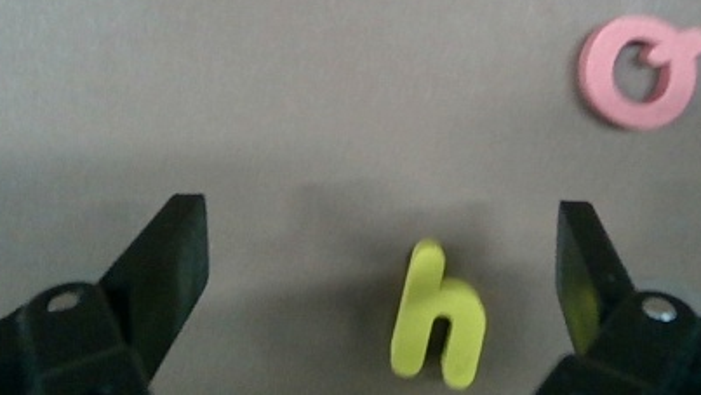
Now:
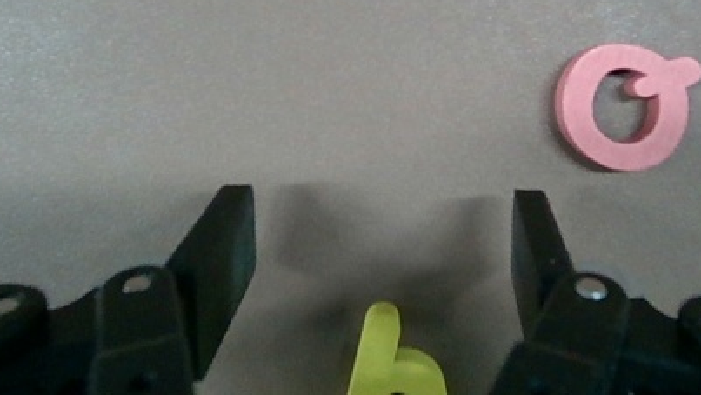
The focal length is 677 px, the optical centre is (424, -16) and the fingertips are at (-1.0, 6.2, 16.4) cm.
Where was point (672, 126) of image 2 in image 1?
[681, 90]
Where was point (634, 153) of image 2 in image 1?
[647, 114]
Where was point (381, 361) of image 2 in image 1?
[427, 290]
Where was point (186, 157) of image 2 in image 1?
[254, 115]
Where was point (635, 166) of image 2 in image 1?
[648, 125]
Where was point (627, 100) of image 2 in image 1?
[642, 66]
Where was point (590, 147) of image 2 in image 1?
[609, 108]
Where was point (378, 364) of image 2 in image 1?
[424, 293]
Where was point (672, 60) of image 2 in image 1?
[683, 31]
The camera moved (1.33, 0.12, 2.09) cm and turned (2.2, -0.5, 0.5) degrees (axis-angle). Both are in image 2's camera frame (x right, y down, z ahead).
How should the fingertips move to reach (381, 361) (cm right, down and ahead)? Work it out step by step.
In image 1: (427, 290)
Lens distortion: small
Corrected for the turn = (427, 290) rotated by (-2.2, 0.5, -0.5) degrees = (436, 322)
Parallax in x = 436 − 381 = 55 px
Pixels from centre = 436 − 424 = 12 px
Depth = (focal length × move right − pixels from centre × move ahead) / parallax = (677 × 1.33 − 12 × 2.09) / 55 = (900.41 − 25.08) / 55 = 875.33 / 55 = 15.9 cm
Right of the camera = (x − centre x) × depth / focal length = (381 − 424) × 15.9 / 677 = -1.0 cm
Down from the camera = (y − centre y) × depth / focal length = (361 − (-16)) × 15.9 / 677 = 8.9 cm
Offset = (right, down, depth) − fingertips = (-1.0, 8.9, 15.9) − (-1.0, 6.2, 16.4) = (0.0, 2.7, -0.5) cm
Would the fingertips close on that exact spot? no
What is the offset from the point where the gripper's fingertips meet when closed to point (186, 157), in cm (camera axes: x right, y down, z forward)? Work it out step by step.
In image 1: (254, 115)
Lens distortion: small
Corrected for the turn = (254, 115) rotated by (-2.2, 0.5, -0.5) degrees = (260, 143)
Parallax in x = 260 − 186 = 74 px
Pixels from centre = 260 − 424 = -164 px
Depth = (focal length × move right − pixels from centre × move ahead) / parallax = (677 × 1.33 − (-164) × 2.09) / 74 = (900.41 − (-342.76)) / 74 = 1243.17 / 74 = 16.8 cm
Right of the camera = (x − centre x) × depth / focal length = (186 − 424) × 16.8 / 677 = -5.9 cm
Down from the camera = (y − centre y) × depth / focal length = (157 − (-16)) × 16.8 / 677 = 4.3 cm
Offset = (right, down, depth) − fingertips = (-5.9, 4.3, 16.8) − (-1.0, 6.2, 16.4) = (-4.9, -1.9, 0.4) cm
Would the fingertips close on that exact spot? no
